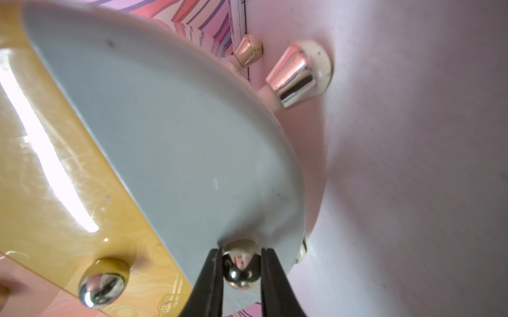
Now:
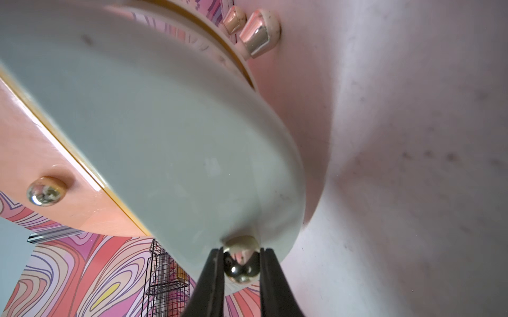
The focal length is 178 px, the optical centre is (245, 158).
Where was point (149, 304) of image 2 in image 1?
out of view
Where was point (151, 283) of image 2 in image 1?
out of view
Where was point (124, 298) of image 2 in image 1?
out of view
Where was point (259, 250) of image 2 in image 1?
on the gripper
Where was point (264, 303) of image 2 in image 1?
on the gripper
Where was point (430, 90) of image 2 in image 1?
out of view
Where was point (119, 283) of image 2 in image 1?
out of view
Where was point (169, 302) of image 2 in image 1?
out of view
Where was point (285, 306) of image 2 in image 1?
on the gripper
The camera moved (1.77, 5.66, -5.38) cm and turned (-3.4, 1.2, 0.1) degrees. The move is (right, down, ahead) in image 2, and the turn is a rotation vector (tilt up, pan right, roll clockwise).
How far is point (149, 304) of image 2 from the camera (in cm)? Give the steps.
Match in image 1: out of view, so can't triangulate
Depth by eye ≈ 57.8 cm
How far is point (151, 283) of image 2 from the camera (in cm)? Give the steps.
Match in image 1: out of view, so can't triangulate
Depth by eye ≈ 61.1 cm
